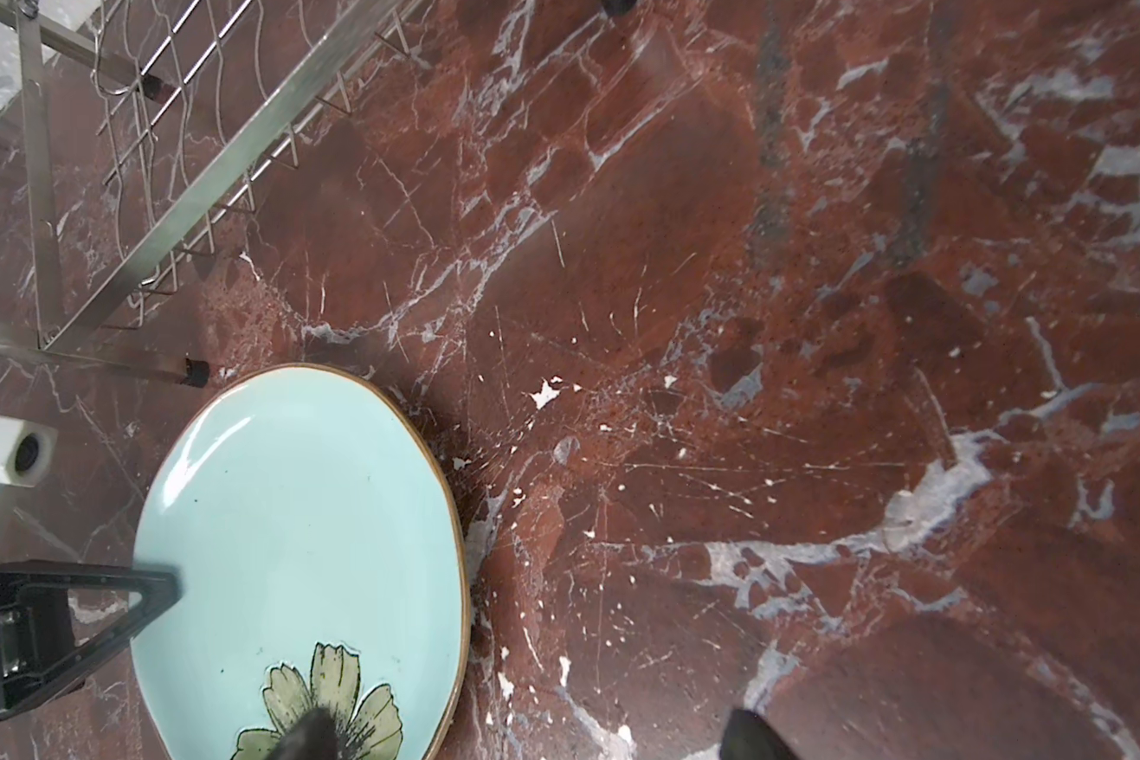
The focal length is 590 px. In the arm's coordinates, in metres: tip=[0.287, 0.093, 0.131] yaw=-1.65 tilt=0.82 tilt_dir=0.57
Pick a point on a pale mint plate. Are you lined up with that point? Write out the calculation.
Pale mint plate: pixel (298, 518)
Going straight down, the gripper lands at: (712, 610)
Error right in the picture ≈ -0.195 m
Error up in the picture ≈ 0.027 m
Picture right, in the arm's axes = (cos(yaw), sin(yaw)) = (cos(-1.65), sin(-1.65)) = (-0.079, -0.997)
Picture up, in the arm's axes = (-sin(yaw), cos(yaw)) = (0.997, -0.079)
Move = error right · picture right + error up · picture up = -0.195 · (-0.079, -0.997) + 0.027 · (0.997, -0.079) = (0.042, 0.192) m
New position = tip + move = (0.287, 0.093) + (0.042, 0.192) = (0.329, 0.285) m
Length of the move = √(0.042² + 0.192²) = 0.197 m
Lined up (within 0.02 m)? 0.197 ≥ 0.02, so no
